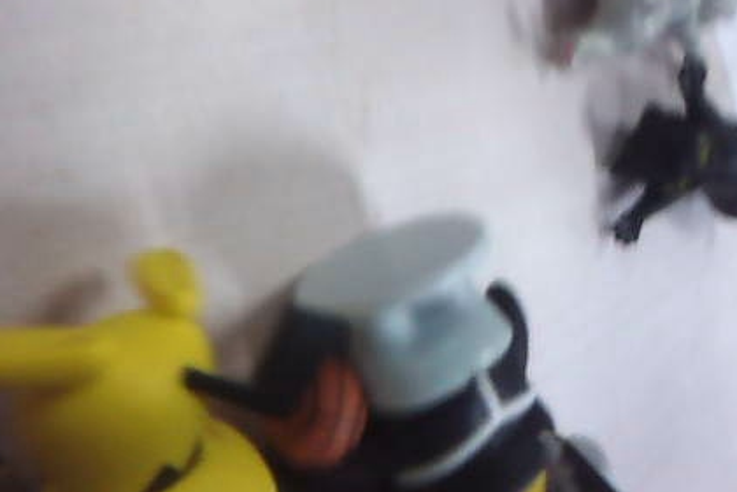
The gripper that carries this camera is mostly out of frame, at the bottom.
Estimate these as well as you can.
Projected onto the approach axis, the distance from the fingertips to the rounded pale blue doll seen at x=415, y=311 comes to 27 mm.
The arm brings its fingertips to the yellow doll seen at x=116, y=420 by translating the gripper 15 mm to the left, 14 mm up and 5 mm back.
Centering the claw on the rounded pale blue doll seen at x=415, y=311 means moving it 19 mm to the right and 2 mm up.
